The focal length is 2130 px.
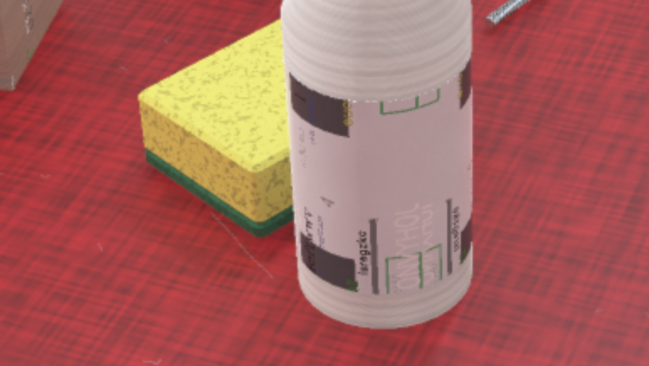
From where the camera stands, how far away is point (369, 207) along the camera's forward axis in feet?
2.233

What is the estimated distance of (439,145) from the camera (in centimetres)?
67.3

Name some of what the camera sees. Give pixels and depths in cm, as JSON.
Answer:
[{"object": "bottle", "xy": [379, 104], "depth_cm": 65.6}]

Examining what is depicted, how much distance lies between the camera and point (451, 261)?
0.706 metres

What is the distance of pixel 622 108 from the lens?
0.805 meters

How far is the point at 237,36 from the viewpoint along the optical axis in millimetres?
856
